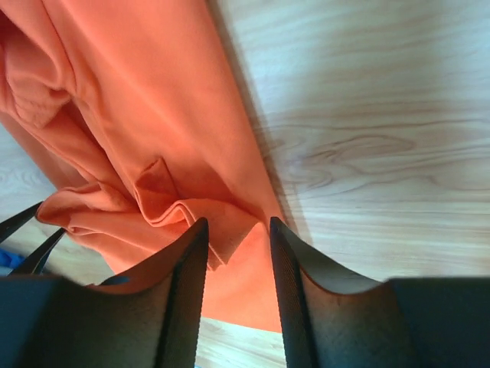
the orange garment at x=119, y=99 horizontal offset from tool tip:
67 mm left
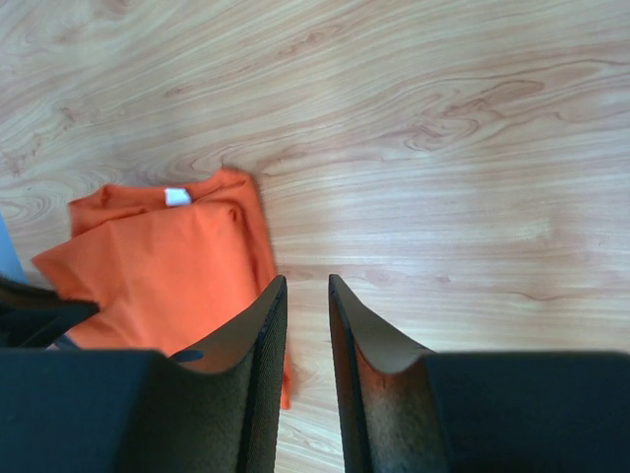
the orange garment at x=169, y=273 horizontal offset from tool tip:
134 mm left
